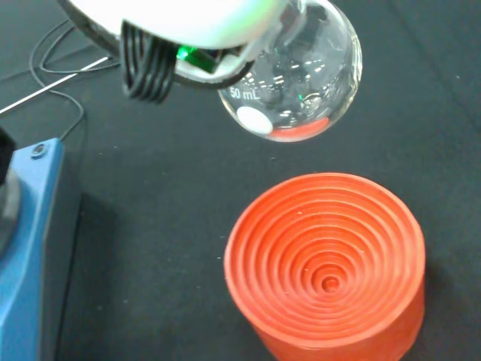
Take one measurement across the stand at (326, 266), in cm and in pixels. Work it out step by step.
Actual span ≈ 9.5 cm
Opposite edges: (224, 266), (425, 266)
Apparent span = 425 - 224 = 201 px
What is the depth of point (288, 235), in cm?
25.6
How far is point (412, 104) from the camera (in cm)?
34.0
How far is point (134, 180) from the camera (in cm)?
36.8
